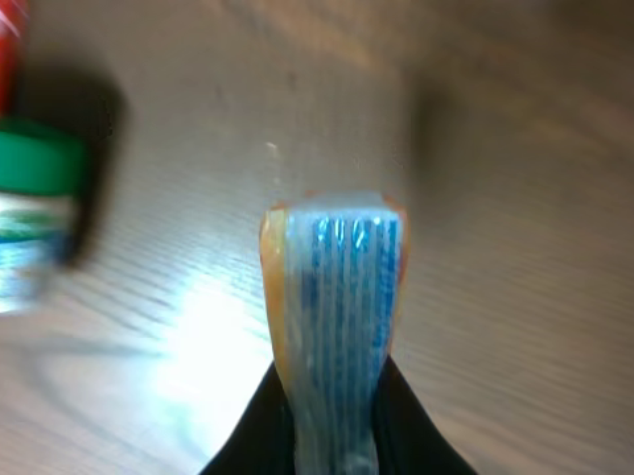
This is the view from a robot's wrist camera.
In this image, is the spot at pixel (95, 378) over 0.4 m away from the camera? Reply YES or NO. NO
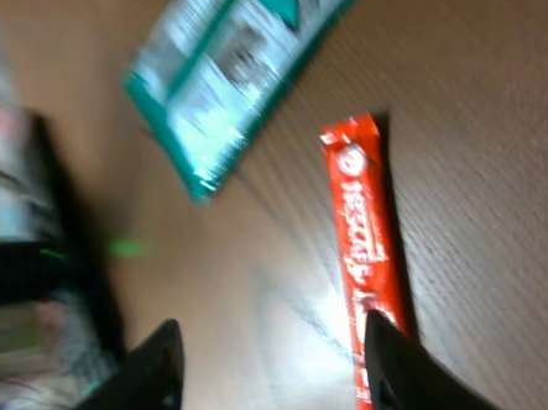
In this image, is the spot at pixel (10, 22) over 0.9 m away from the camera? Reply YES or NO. NO
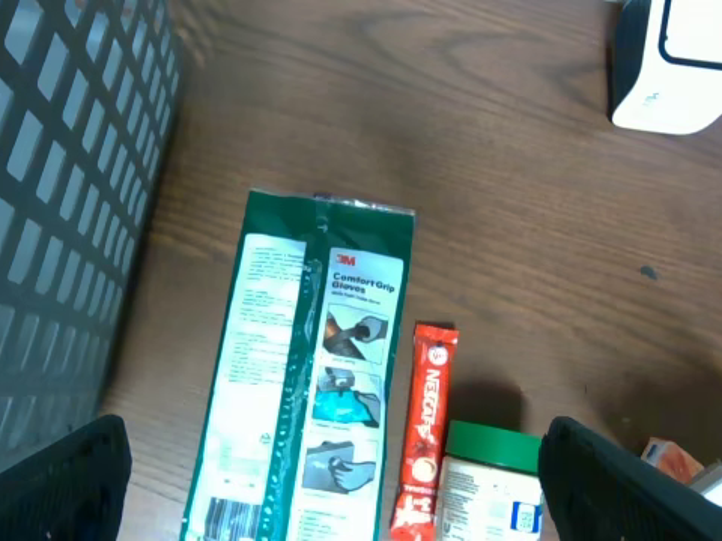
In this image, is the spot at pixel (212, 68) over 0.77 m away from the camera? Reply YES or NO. NO
